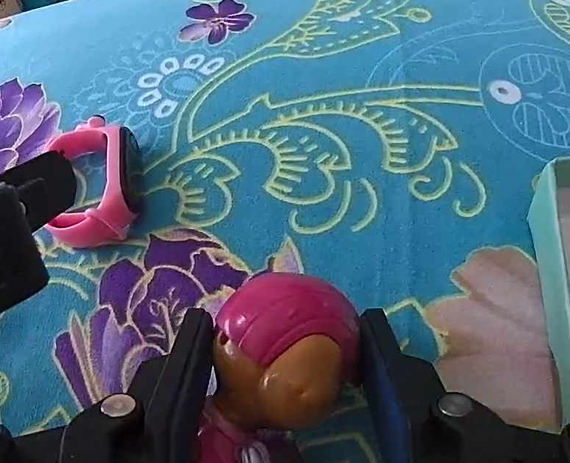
How far are the spot at (395, 107) and the spot at (15, 77) from each other?
A: 16 cm
B: 37 cm
C: 25 cm
D: 57 cm
C
As seen in the photo, which lies farther from the camera: the spot at (114, 376) or the spot at (395, 107)?
A: the spot at (114, 376)
B: the spot at (395, 107)
B
How far is the spot at (463, 64) from me, looking through this camera?
A: 19 cm
B: 35 cm
A
Quick one: depth of the spot at (516, 36)?
A: 19 cm
B: 9 cm
A
